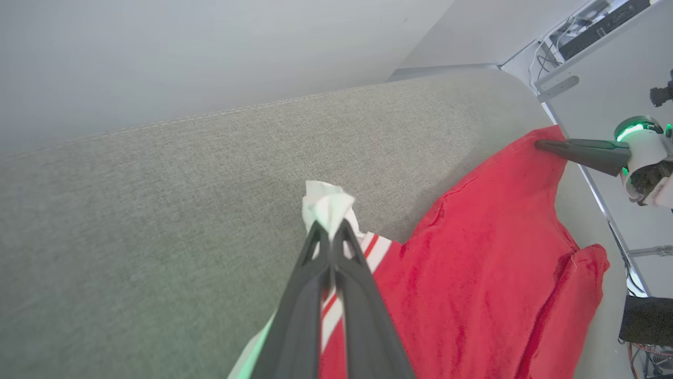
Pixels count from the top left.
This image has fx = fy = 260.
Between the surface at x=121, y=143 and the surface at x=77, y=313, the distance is ten centimetres.
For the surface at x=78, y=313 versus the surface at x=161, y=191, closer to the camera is the surface at x=78, y=313.
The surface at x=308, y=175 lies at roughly twenty-one centimetres from the camera.
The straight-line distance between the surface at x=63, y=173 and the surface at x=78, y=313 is eight centimetres.
